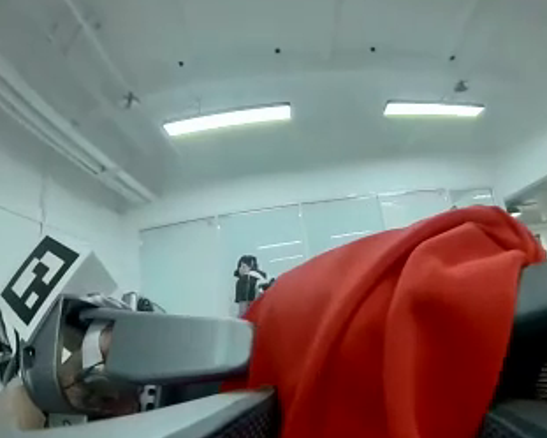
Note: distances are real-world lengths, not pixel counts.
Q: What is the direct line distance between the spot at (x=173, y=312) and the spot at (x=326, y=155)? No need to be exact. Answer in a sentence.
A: The distance separating the spot at (x=173, y=312) and the spot at (x=326, y=155) is roughly 10 feet.
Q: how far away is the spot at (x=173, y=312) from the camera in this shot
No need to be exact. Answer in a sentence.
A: Seen from the camera, the spot at (x=173, y=312) lies at a depth of 11 feet.
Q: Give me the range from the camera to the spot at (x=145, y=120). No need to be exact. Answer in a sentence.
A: The camera is separated from the spot at (x=145, y=120) by 12 feet.
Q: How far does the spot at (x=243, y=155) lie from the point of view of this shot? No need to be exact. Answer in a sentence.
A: Along the camera's viewing axis, the spot at (x=243, y=155) is 13 feet out.
